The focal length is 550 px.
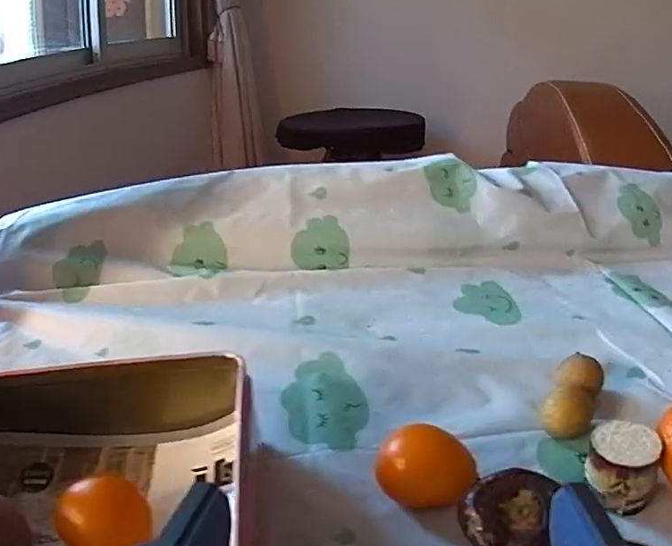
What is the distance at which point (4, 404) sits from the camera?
230 mm

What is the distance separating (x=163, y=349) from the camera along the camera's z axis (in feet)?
1.031

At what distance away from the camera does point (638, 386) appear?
267 mm

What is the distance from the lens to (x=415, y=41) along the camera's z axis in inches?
91.77

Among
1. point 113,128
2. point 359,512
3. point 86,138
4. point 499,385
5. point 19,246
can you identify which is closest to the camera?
point 359,512

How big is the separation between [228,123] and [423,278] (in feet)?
6.886

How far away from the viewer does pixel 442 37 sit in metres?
2.296

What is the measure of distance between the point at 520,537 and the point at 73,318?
0.313 meters

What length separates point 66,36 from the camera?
1.538m

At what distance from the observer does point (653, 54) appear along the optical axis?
6.788 feet

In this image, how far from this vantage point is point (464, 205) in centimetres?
43.4

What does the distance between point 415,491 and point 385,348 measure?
4.61 inches

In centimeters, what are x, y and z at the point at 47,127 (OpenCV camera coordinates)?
(-82.3, -43.7, 137.3)

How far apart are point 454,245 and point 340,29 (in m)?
2.256

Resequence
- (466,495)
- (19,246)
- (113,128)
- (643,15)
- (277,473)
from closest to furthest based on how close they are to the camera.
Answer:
(466,495), (277,473), (19,246), (113,128), (643,15)

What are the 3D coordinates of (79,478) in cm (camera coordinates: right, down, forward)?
(-12.2, 9.0, 22.1)

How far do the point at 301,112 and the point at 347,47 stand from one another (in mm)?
381

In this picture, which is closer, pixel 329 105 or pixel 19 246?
pixel 19 246

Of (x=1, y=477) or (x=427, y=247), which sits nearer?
(x=1, y=477)

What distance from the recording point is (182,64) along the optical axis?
2055 millimetres

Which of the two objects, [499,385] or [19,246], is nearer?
[499,385]

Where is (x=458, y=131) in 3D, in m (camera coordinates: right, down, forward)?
(0.557, -0.669, 2.452)

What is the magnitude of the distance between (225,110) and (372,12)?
0.797m
